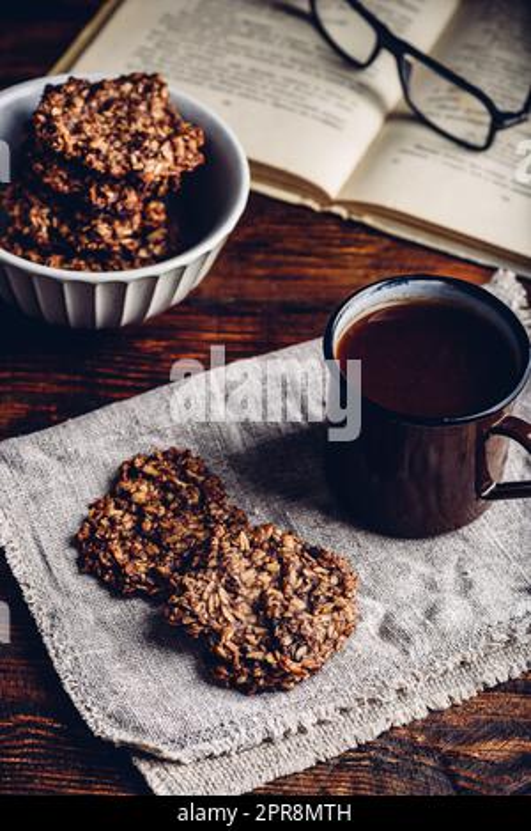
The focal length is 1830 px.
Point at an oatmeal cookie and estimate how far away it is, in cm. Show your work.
Location: (266, 606)
Opposite edges: (169, 601), (354, 613)
Size in pixels = √((354 - 169)² + (613 - 601)²) = 185 px
Actual size ≈ 7.2 cm
Depth = focal length × actual size / size in pixels = 1830 × 7.2 / 185 = 71.2 cm
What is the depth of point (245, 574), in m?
0.72
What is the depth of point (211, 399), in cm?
80.2
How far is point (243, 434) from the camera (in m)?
0.79
